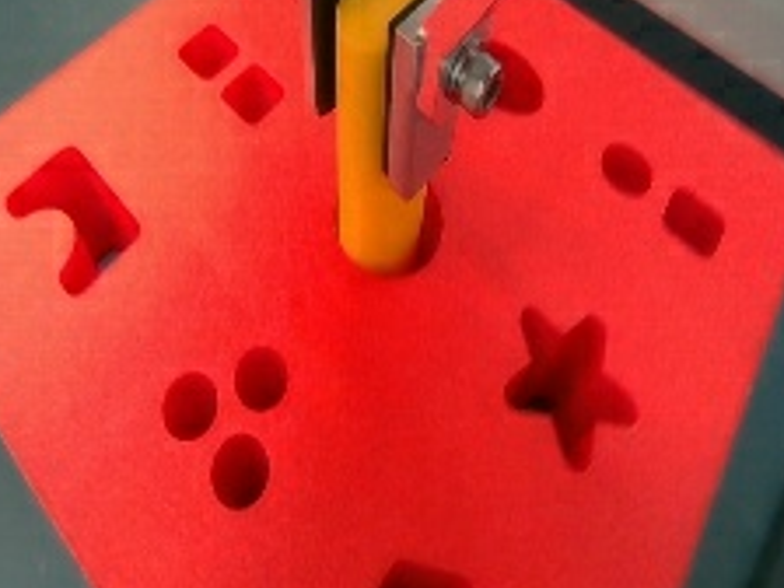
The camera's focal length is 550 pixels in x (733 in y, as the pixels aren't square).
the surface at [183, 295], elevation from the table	50 millimeters
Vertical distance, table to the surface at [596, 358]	45 millimeters
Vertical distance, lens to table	196 millimeters
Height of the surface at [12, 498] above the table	0 millimeters
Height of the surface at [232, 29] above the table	50 millimeters
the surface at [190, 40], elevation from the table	49 millimeters
